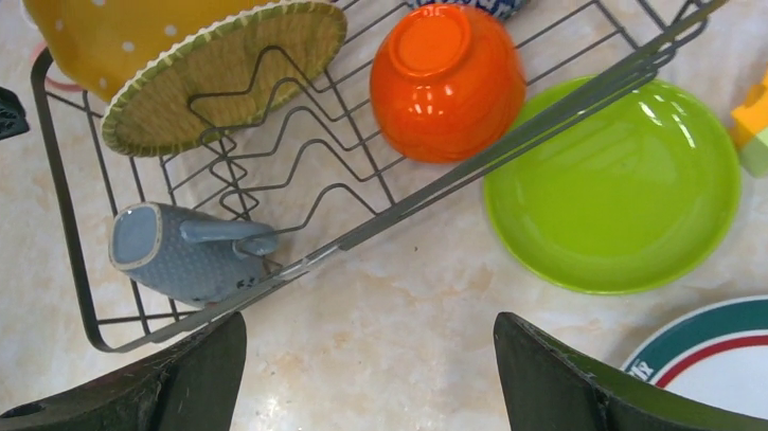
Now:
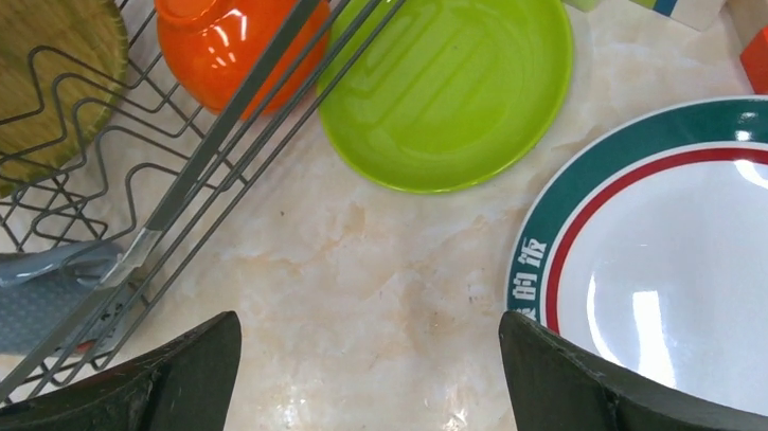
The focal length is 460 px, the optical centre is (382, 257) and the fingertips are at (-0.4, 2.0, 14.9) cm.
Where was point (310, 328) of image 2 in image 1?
[409, 357]
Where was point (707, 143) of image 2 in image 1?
out of view
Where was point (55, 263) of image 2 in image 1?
[229, 235]
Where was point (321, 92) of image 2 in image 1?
[491, 164]
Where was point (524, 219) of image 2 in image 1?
[643, 343]
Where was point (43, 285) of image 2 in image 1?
[210, 247]
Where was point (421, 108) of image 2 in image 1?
[574, 209]
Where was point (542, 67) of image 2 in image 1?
[700, 213]
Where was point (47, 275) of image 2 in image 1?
[217, 241]
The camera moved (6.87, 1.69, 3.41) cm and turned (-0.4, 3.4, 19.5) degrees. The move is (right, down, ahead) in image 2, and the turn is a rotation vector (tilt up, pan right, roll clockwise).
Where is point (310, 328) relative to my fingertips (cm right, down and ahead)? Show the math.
Match in image 1: (409, 357)
Lens distortion: small
Corrected for the turn = (409, 357) rotated by (0.4, -3.4, -19.5) degrees = (413, 343)
Disparity in x = 413 − 310 = 103 px
Pixels from centre = 413 − 382 = 31 px
Depth = (focal length × move right − pixels from centre × move ahead) ÷ disparity = (460 × 6.87 − 31 × 3.41) ÷ 103 = (3160.2 − 105.71) ÷ 103 = 3054.49 ÷ 103 = 29.7 cm
Right of the camera = (x − centre x) × depth ÷ focal length = (310 − 382) × 29.7 ÷ 460 = -4.6 cm
Down from the camera = (y − centre y) × depth ÷ focal length = (328 − 257) × 29.7 ÷ 460 = 4.6 cm
From the fingertips = (right, down, depth) − fingertips = (-4.6, 4.6, 29.7) − (-0.4, 2.0, 14.9) = (-4.2, 2.6, 14.8) cm
Between the fingers? no
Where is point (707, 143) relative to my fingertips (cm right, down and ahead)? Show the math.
Match in image 1: out of view, so can't triangulate
Estimated depth ≈ 22.3 cm
Right of the camera ≈ 16.0 cm
Down from the camera ≈ -5.6 cm
From the fingertips = (right, down, depth) − fingertips = (16.0, -5.6, 22.3) − (-0.4, 2.0, 14.9) = (16.4, -7.6, 7.4) cm
Between the fingers? no
